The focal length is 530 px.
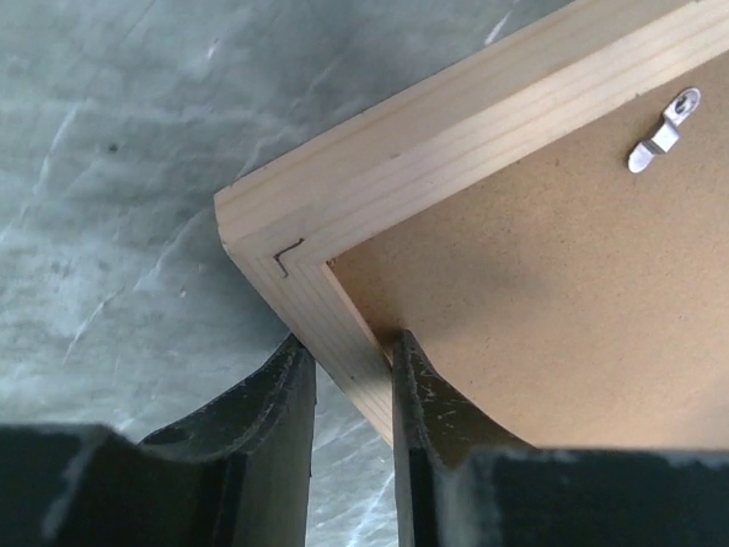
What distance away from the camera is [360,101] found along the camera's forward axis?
0.11 meters

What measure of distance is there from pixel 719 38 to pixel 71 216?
0.451ft

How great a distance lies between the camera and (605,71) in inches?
4.05

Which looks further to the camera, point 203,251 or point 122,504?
point 203,251

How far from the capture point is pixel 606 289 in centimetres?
16.4

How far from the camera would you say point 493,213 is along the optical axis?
132mm

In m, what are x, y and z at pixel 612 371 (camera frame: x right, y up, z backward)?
(0.094, -0.037, -0.198)

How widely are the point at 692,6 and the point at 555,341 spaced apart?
105mm

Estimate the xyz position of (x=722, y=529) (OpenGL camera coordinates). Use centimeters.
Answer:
(2.1, -1.5, -3.0)

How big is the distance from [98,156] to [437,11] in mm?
71

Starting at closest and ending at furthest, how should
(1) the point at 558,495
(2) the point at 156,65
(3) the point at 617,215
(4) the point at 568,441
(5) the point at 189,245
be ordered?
(1) the point at 558,495, (2) the point at 156,65, (5) the point at 189,245, (3) the point at 617,215, (4) the point at 568,441

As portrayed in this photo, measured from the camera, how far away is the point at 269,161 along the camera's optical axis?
11.4cm

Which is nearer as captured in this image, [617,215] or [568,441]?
[617,215]

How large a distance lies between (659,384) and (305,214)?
0.18 meters

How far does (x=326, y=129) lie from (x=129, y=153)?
0.128 feet

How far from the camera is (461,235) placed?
0.13m

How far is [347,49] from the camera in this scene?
0.338ft

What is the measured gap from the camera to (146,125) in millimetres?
101

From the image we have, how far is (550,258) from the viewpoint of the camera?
14.8 centimetres

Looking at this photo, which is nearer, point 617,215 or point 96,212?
point 96,212

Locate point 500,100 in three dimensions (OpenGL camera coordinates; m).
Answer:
(0.026, 0.033, -0.101)

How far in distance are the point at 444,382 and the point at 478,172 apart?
0.04m

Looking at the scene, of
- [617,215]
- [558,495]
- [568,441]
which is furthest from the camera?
[568,441]
